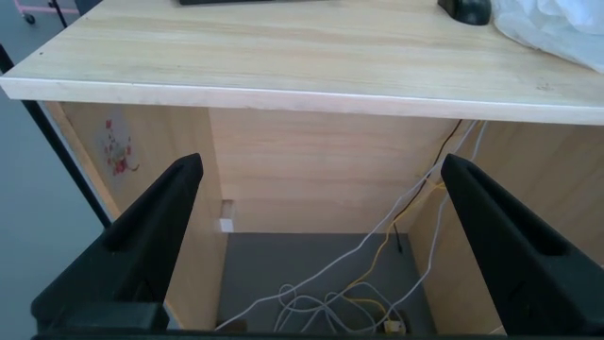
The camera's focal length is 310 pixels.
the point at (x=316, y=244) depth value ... 46.8 inches
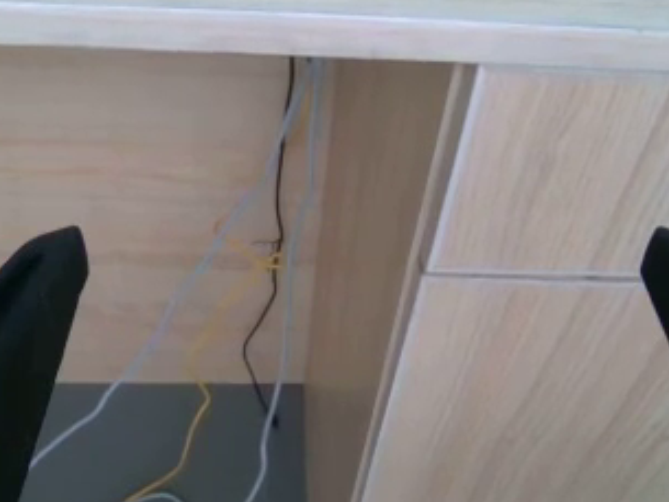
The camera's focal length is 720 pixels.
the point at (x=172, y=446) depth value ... 44.8 inches
